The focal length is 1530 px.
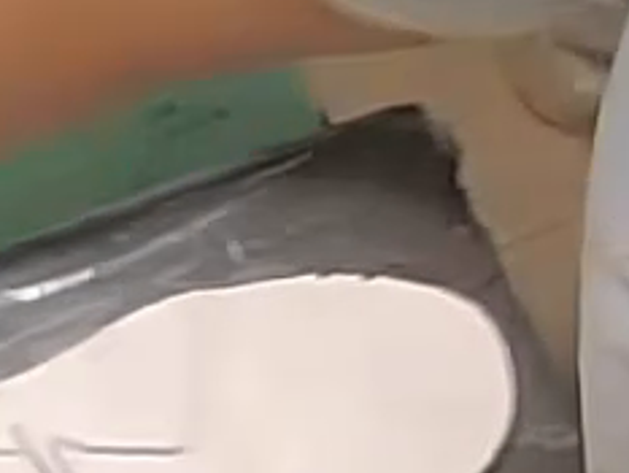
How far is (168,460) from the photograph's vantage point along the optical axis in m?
0.45

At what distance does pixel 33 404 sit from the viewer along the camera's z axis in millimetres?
445

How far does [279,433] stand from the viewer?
0.45 m

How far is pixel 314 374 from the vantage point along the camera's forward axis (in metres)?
0.46

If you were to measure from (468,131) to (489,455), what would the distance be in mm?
105

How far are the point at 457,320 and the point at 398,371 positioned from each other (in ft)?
0.08

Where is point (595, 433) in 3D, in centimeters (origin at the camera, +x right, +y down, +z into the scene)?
(6.4, 4.5, 36.2)

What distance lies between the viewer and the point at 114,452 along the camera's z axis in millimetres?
445

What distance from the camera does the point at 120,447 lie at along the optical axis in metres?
0.45

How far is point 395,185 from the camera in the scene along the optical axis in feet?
1.64

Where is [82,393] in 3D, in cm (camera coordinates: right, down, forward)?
(-6.8, 4.6, 44.8)

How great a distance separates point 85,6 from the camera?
1.236ft

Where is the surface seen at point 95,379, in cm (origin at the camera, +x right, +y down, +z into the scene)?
(-6.5, 4.2, 45.0)

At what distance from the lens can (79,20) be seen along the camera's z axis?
0.38 meters

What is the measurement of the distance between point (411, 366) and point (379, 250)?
4.4 centimetres
